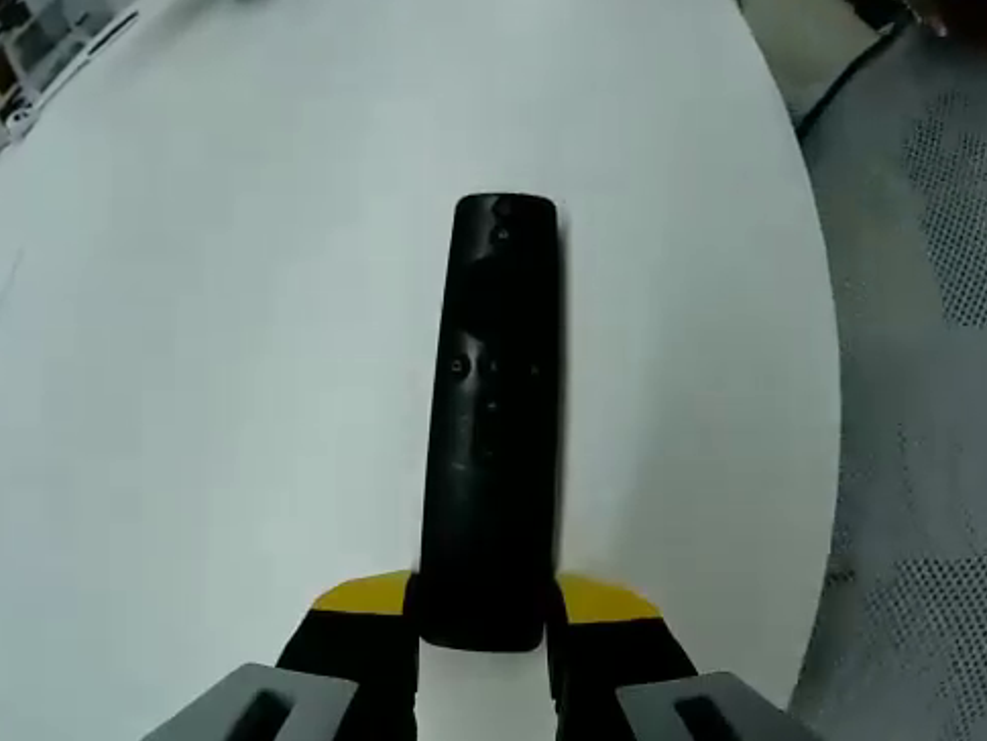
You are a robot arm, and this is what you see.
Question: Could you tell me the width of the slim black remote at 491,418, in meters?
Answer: I'd put it at 0.037 m.

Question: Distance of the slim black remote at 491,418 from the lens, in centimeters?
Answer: About 11.8 cm from the camera.

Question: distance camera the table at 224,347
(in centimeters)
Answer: 15.6 cm or so.

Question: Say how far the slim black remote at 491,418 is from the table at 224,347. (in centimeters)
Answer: approx 12.0 cm

